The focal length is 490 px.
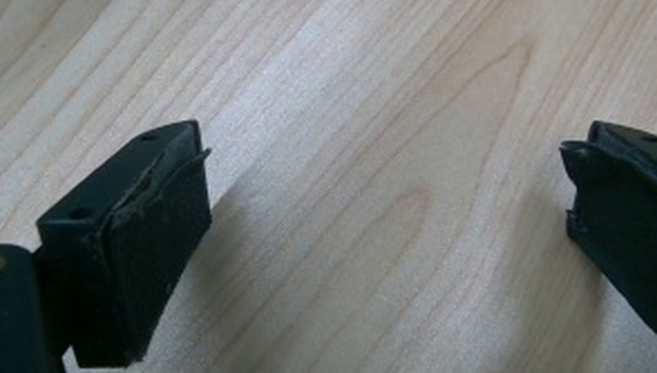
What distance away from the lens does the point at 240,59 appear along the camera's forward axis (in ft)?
0.391

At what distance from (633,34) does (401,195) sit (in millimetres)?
75

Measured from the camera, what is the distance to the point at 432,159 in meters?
0.107

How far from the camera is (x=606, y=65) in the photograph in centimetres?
11.4

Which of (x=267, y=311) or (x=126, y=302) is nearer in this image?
(x=126, y=302)

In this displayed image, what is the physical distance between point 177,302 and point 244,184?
2.8 cm

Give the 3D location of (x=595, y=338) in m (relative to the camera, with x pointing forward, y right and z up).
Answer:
(0.091, 0.052, -0.029)

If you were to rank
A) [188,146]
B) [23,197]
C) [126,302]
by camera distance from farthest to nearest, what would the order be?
[23,197], [188,146], [126,302]

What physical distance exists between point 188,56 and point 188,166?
0.048 metres

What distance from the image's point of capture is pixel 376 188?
105mm

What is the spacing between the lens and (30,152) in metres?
0.113

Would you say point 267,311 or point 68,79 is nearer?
point 267,311

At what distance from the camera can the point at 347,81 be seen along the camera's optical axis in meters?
0.115

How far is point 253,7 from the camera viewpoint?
0.125 m

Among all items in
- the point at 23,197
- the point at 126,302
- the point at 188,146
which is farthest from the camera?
the point at 23,197

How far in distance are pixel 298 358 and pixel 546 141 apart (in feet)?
0.233

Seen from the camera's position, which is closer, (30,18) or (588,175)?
(588,175)

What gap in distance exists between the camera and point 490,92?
0.369 feet

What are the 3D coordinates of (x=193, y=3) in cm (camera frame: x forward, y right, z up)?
(12.6, -3.5, 4.8)

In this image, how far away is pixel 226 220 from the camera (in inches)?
4.12

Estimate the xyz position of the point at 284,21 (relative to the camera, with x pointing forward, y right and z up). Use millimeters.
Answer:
(123, -11, 42)

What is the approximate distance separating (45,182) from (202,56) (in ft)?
0.147

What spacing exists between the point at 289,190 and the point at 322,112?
0.067ft
